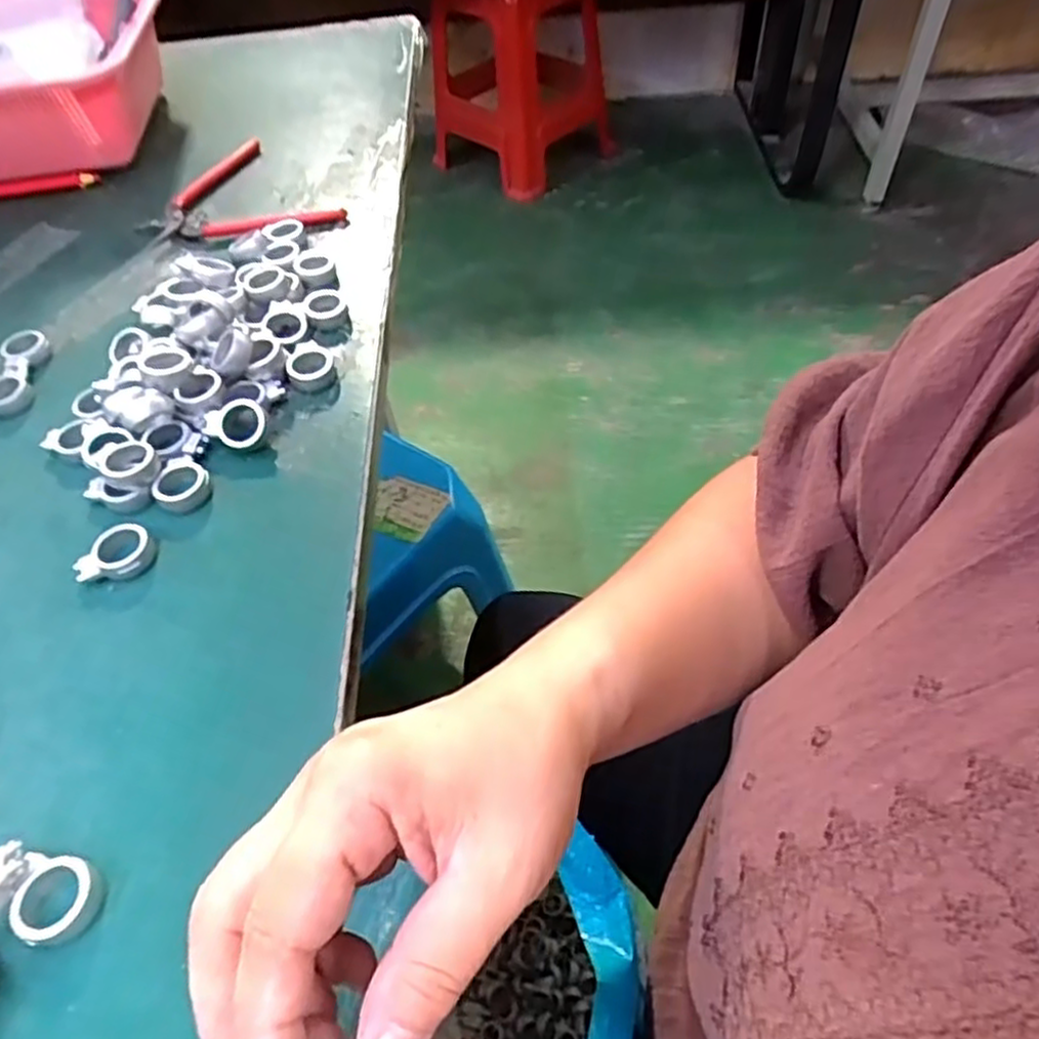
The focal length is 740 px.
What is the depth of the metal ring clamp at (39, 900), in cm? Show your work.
Edge pixels: (7, 899), (103, 899)
Actual span across the view: about 3.2 cm
Apparent span = 103 - 7 = 96 px
Depth = focal length * actual span / apparent span = 740 * 3.2 / 96 = 24.7 cm
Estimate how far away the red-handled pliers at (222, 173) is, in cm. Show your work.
Edge pixels: (157, 235), (347, 211)
Actual span across the view: about 14.1 cm
Apparent span = sqrt((347 - 157)^2 + (235 - 211)^2) = 192 px
Depth = focal length * actual span / apparent span = 740 * 14.1 / 192 = 54.3 cm
